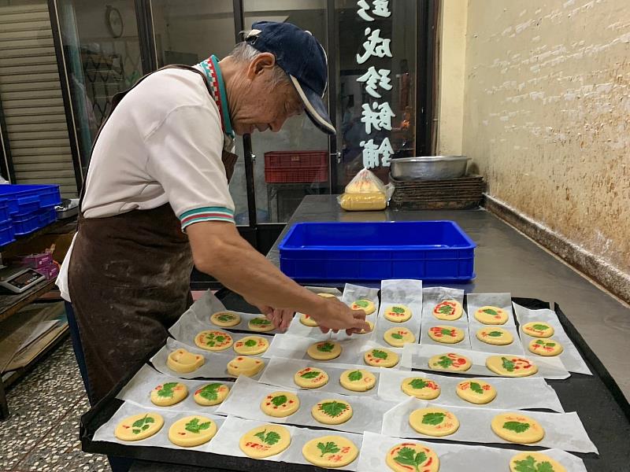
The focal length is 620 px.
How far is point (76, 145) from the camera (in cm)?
372.5
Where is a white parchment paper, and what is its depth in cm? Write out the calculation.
Pixel: (482, 431)
Edge pixels: (384, 417), (587, 434)
Apparent size = sqrt((587 - 384)^2 + (434 - 417)^2) = 204 px
Actual size ≈ 33.4 cm
Distance = focal length * actual size / apparent size = 620 * 33.4 / 204 = 101.5 cm
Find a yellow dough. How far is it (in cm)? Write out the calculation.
Pixel: (517, 428)
Edge pixels: (491, 422), (544, 434)
Apparent size = sqrt((544 - 491)^2 + (434 - 422)^2) = 54 px
Actual size ≈ 8.8 cm
Distance = focal length * actual size / apparent size = 620 * 8.8 / 54 = 101.0 cm
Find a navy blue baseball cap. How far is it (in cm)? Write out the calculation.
Pixel: (298, 64)
Edge pixels: (269, 21), (335, 132)
Apparent size = sqrt((335 - 269)^2 + (132 - 21)^2) = 129 px
Actual size ≈ 24.7 cm
Distance = focal length * actual size / apparent size = 620 * 24.7 / 129 = 118.7 cm
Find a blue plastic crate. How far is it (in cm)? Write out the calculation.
Pixel: (378, 251)
Edge pixels: (280, 251), (474, 251)
Apparent size = 474 - 280 = 194 px
Actual size ≈ 51.1 cm
Distance = focal length * actual size / apparent size = 620 * 51.1 / 194 = 163.3 cm
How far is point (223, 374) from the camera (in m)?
1.211
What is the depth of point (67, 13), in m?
3.623
